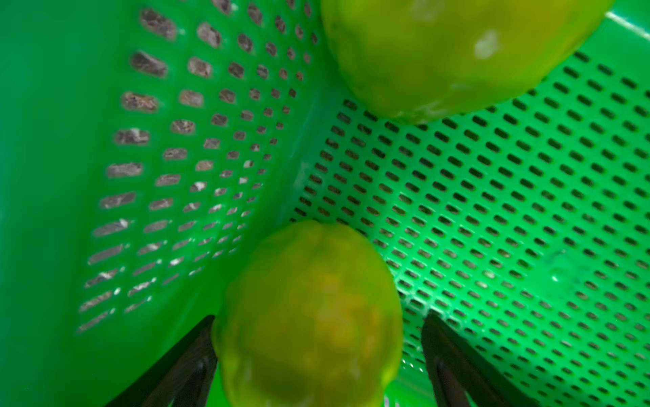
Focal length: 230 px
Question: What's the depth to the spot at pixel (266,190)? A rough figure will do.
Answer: 12 centimetres, roughly.

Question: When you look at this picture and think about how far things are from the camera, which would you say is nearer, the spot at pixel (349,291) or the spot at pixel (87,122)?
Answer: The closer one is the spot at pixel (87,122).

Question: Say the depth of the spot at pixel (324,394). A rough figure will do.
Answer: It's 7 centimetres away.

